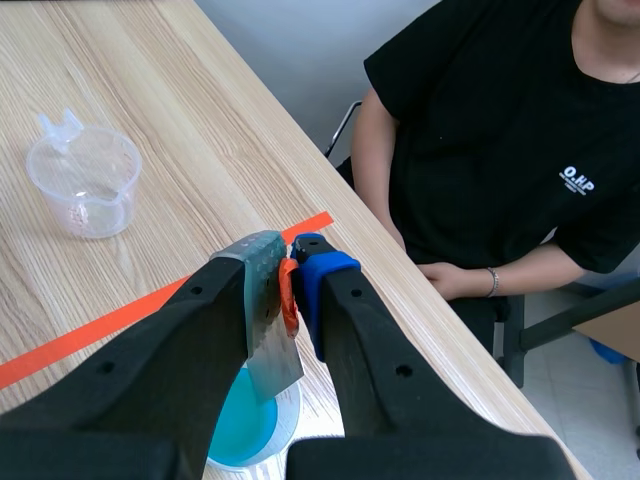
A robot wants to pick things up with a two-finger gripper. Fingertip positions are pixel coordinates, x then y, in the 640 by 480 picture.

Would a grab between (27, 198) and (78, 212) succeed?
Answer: No

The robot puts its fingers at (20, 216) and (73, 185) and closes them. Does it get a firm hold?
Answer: Yes

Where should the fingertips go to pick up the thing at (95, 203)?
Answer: [[106, 193], [132, 234]]

